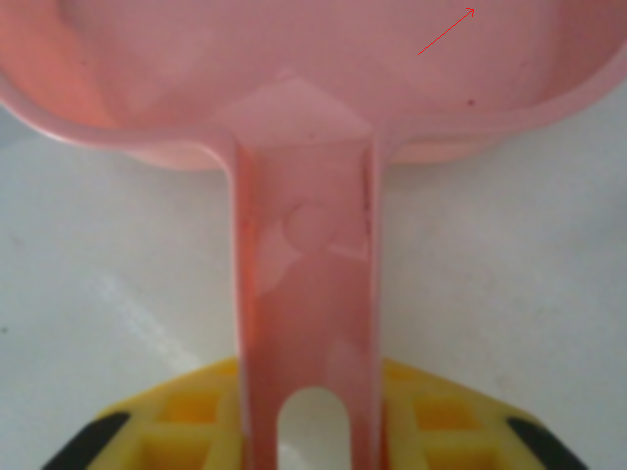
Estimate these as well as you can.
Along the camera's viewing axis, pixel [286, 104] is 106 mm out.
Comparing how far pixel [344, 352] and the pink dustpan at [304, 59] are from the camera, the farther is the pink dustpan at [304, 59].
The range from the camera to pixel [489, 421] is 61 mm.
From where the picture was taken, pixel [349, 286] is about 69 mm away.
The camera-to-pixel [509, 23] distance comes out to 103 mm.
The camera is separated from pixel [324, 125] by 106 mm.
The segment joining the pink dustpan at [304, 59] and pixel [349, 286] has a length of 69 mm.
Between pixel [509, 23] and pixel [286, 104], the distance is 64 mm.
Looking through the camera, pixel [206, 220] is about 111 mm away.
